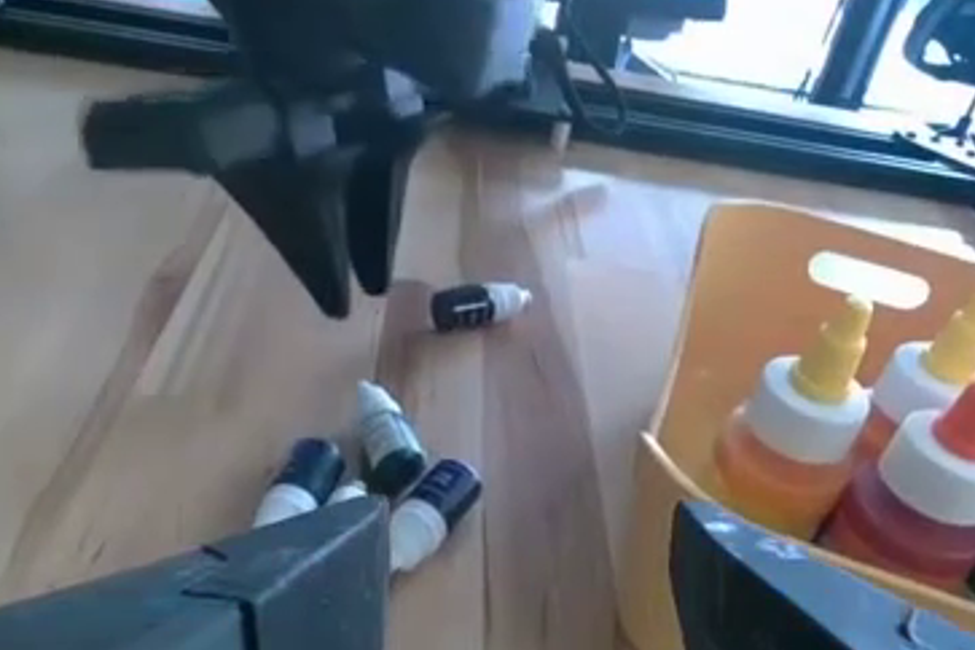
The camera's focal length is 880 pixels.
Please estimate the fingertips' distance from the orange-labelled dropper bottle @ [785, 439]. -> 12.9 cm
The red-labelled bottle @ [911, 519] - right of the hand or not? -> yep
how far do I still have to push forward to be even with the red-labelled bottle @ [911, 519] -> 9.0 cm
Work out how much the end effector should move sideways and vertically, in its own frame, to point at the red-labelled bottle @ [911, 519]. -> right: 9.8 cm; down: 4.7 cm
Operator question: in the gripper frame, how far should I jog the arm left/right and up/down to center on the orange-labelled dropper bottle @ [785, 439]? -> right: 7.1 cm; down: 3.2 cm
